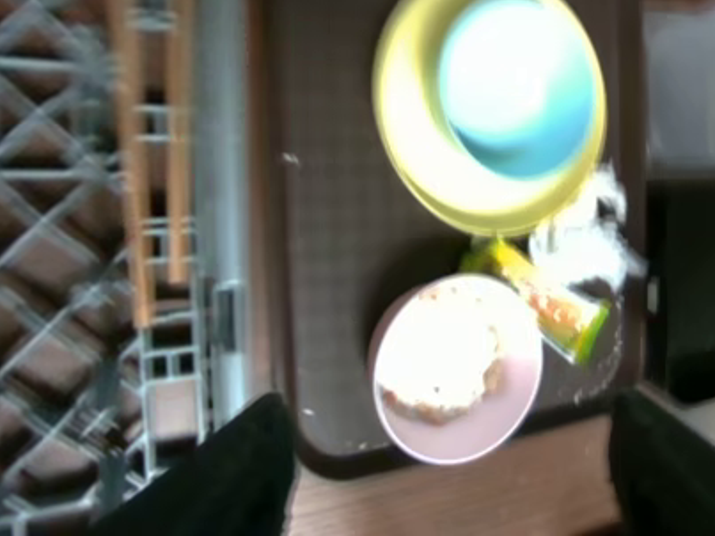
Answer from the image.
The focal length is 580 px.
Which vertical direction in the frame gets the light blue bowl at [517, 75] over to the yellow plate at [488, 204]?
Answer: Down.
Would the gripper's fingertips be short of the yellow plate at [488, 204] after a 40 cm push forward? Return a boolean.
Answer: False
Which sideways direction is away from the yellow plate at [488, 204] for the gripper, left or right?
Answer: Left.
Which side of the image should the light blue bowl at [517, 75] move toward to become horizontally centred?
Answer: Left.
